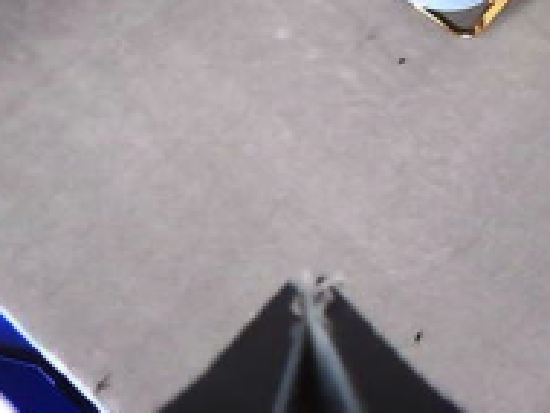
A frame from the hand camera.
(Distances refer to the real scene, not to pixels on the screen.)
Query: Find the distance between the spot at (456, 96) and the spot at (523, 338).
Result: 14.2 centimeters
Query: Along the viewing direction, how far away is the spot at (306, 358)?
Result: 11.4 centimeters
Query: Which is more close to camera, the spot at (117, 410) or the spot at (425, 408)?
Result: the spot at (425, 408)
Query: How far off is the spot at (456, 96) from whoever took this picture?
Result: 48.4 centimeters
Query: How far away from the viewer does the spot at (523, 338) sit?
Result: 44.0 centimeters
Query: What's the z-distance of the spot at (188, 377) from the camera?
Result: 43.2 centimeters
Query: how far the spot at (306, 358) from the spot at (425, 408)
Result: 2.5 centimeters
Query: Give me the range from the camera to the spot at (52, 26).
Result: 49.2 centimeters
